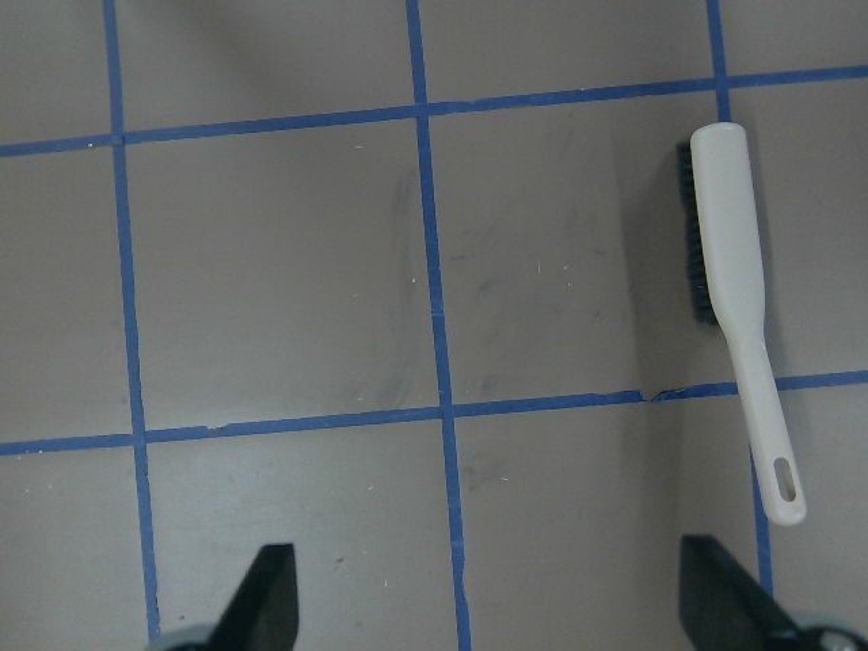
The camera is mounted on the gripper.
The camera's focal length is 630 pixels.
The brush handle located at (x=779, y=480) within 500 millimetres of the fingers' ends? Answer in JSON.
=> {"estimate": true}
